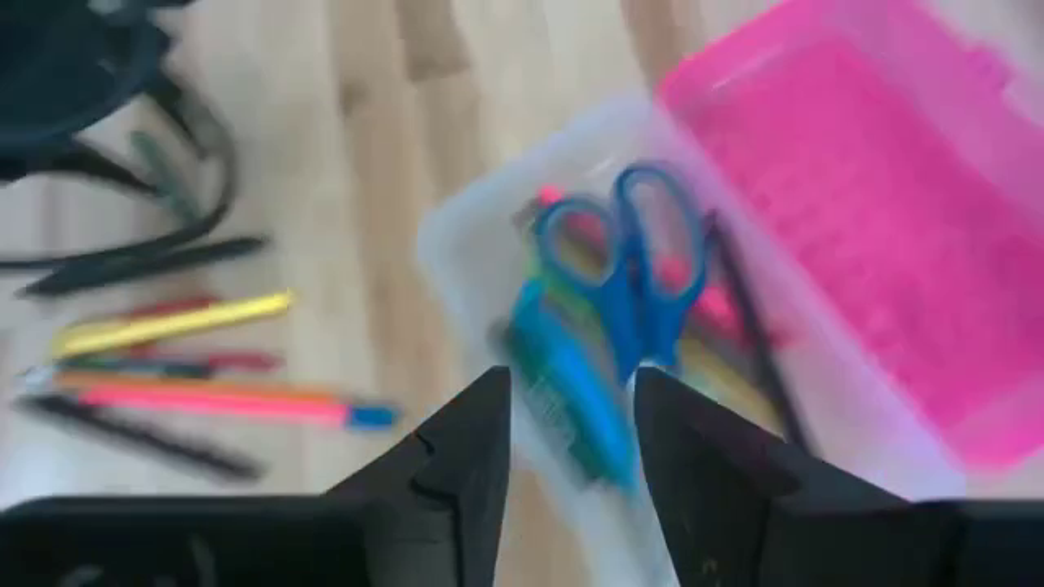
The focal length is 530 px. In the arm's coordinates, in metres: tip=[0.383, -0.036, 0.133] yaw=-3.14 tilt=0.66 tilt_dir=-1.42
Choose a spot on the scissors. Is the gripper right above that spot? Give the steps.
Scissors: at (643, 287)
Going straight down, the gripper lands at: (581, 423)
Gap right in the image: about 0.029 m
Gap up in the image: about 0.058 m
Image right, in the arm's axes = (cos(yaw), sin(yaw)) = (cos(-3.14), sin(-3.14)) = (-1.000, -0.002)
Image up, in the arm's axes = (-sin(yaw), cos(yaw)) = (0.002, -1.000)
Move = gap right * image right + gap up * image up = 0.029 * (-1.000, -0.002) + 0.058 * (0.002, -1.000) = (-0.029, -0.058) m
Goal = tip + move = (0.383, -0.036) + (-0.029, -0.058) = (0.354, -0.094) m
Distance to move = sqrt((-0.029)^2 + (-0.058)^2) = 0.065 m
Lined up (within 0.02 m)? 0.065 >= 0.02, so no
